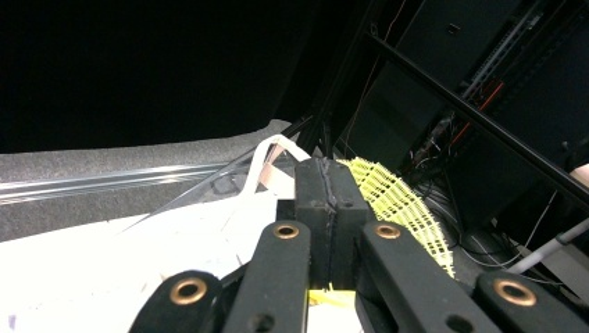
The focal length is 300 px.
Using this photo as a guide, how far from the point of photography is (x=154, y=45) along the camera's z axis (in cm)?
97.3

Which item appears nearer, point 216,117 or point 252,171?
point 252,171

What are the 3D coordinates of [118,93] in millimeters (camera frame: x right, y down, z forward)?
(-595, -246, 1019)

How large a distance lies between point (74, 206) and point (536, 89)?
1945 millimetres

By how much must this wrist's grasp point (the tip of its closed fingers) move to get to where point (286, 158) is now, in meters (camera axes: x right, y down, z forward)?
(-0.017, -0.014, 0.214)

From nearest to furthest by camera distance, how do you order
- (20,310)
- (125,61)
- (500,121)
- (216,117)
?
(20,310), (125,61), (216,117), (500,121)

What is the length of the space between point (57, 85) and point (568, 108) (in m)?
1.778

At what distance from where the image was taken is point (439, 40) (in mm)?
1170

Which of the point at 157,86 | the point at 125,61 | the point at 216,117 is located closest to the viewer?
the point at 125,61

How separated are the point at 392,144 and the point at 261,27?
83.4 cm

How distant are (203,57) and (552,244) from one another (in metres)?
1.534

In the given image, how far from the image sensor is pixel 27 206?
1.054 meters

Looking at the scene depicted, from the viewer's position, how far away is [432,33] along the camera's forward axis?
1.175m

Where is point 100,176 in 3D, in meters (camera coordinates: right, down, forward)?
(-0.766, 0.043, 1.188)

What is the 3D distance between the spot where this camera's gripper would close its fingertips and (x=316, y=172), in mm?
11

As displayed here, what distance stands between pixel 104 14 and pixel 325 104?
2.761 feet

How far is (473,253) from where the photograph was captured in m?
1.511

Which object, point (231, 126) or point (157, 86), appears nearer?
point (157, 86)

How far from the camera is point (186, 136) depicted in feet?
4.323

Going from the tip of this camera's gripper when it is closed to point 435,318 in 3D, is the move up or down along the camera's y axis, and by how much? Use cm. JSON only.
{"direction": "down", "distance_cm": 1.8}

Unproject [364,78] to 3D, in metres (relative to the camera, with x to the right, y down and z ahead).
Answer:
(0.305, -0.379, 1.303)

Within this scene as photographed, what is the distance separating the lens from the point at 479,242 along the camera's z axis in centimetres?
158.8

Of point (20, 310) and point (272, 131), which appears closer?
point (20, 310)

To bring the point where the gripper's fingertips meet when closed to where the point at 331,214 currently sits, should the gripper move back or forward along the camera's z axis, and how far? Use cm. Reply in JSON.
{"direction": "back", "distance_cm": 2.7}

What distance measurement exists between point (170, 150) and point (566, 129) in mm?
1564

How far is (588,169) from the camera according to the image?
2.795 ft

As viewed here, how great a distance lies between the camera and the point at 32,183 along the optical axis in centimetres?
107.6
